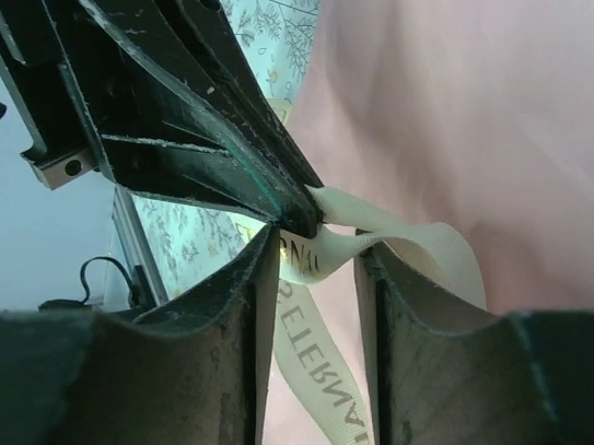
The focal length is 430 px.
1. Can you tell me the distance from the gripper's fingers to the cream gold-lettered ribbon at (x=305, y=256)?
1.3 centimeters
